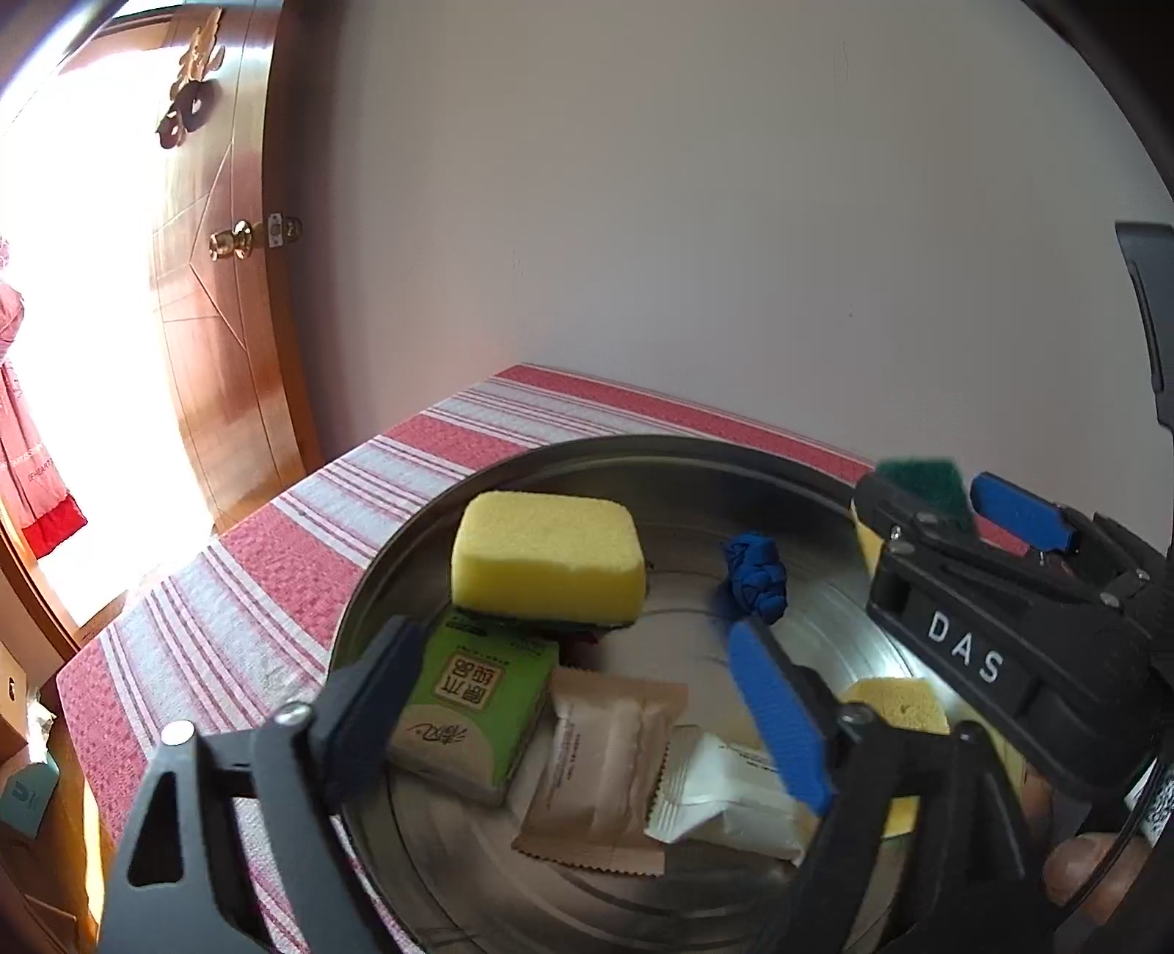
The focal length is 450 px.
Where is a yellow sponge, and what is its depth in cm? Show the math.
Pixel: (547, 562)
Edge pixels: (453, 548), (646, 568)
Size in pixels = √((646 − 453)² + (568 − 548)²) = 194 px
Actual size ≈ 6.6 cm
Distance = focal length × actual size ÷ size in pixels = 450 × 6.6 ÷ 194 = 15.3 cm
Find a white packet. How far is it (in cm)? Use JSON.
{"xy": [727, 800], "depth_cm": 11.4}
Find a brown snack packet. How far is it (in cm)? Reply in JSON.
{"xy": [610, 771], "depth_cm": 12.6}
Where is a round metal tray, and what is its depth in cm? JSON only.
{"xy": [412, 558], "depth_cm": 16.2}
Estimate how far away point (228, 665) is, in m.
0.162
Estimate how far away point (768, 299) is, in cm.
37.1
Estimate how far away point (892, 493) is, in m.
0.133
